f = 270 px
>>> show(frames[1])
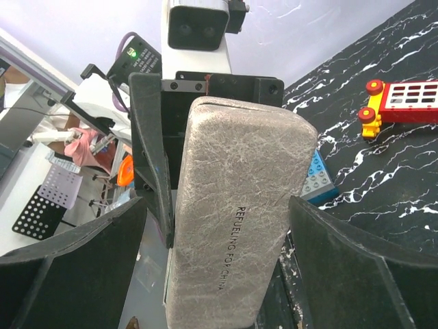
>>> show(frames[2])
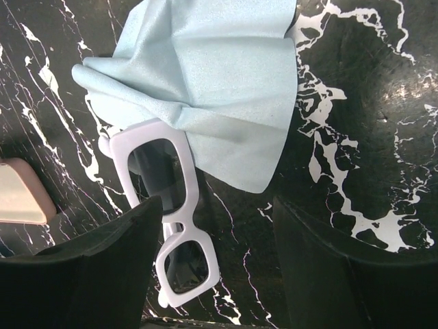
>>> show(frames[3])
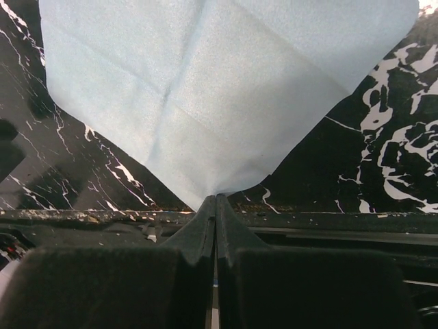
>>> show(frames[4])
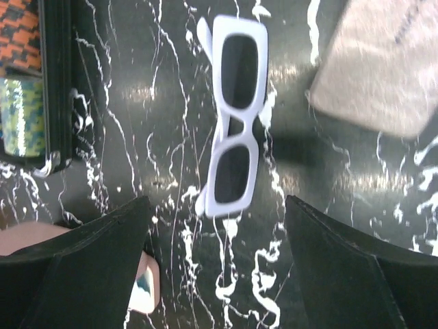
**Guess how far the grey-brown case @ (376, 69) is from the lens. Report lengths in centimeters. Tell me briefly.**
The camera is 14.8 centimetres from the grey-brown case @ (376, 69).

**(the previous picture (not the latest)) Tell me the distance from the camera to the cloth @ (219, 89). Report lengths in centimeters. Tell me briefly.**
That's 11.8 centimetres.

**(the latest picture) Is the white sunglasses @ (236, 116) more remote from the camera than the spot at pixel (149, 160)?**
no

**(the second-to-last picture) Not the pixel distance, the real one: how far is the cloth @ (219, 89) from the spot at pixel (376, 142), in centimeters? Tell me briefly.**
Estimated: 6.9 centimetres.

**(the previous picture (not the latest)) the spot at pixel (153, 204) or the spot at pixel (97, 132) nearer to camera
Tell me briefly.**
The spot at pixel (97, 132) is nearer.

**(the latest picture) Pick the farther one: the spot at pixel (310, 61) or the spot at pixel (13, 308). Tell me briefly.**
The spot at pixel (310, 61) is further away.

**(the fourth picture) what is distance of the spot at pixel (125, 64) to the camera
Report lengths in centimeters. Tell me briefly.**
Approximately 23.5 centimetres.

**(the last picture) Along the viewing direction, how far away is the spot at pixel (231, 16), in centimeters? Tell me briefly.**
Depth: 19.7 centimetres.

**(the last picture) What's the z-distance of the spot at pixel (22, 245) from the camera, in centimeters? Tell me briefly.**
It's roughly 26.1 centimetres from the lens.

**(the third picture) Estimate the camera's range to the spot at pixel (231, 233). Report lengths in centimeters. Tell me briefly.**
Roughly 9.1 centimetres from the viewpoint.

